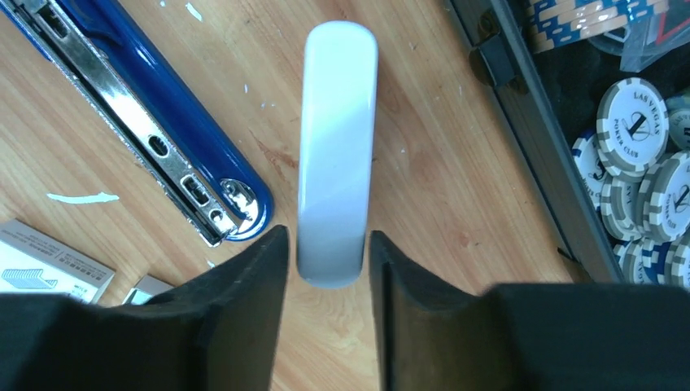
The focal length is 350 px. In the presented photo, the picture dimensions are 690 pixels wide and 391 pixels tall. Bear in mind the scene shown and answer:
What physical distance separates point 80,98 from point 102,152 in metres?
0.026

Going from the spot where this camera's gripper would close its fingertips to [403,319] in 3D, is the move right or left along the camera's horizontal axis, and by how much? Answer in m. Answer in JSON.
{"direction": "right", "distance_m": 0.019}

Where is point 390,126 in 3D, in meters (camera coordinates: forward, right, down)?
(0.174, 0.024, -0.033)

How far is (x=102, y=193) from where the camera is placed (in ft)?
0.569

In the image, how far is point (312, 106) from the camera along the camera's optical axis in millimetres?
129

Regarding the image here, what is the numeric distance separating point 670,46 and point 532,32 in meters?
0.061

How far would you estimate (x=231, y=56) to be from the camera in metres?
0.159

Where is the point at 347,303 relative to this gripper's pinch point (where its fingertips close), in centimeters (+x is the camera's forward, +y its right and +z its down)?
(5.4, 0.9, 4.6)

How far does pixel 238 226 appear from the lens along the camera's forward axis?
155 mm

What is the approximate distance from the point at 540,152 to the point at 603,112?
0.092 ft

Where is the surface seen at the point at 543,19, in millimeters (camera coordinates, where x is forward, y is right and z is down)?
(121, 71, -61)

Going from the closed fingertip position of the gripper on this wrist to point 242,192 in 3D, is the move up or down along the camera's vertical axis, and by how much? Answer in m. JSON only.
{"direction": "up", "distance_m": 0.018}

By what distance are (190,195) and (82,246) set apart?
0.083m

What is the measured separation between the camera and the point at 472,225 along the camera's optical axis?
194 mm

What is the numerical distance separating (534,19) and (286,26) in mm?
100

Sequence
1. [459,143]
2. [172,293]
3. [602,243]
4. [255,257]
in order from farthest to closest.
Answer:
[459,143], [602,243], [255,257], [172,293]

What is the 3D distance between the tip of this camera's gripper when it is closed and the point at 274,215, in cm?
4.6

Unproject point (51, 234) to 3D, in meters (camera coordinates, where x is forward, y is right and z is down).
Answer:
(0.178, -0.149, 0.021)

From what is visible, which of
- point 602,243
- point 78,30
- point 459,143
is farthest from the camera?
point 459,143

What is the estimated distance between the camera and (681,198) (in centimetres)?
15.0

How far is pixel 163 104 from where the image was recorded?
0.503 feet

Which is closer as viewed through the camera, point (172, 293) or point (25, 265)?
point (172, 293)

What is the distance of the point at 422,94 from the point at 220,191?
0.348 ft

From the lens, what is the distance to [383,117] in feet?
0.566

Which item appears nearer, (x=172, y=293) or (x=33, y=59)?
(x=172, y=293)

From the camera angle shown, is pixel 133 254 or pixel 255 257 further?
pixel 133 254

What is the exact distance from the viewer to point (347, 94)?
12.8 centimetres
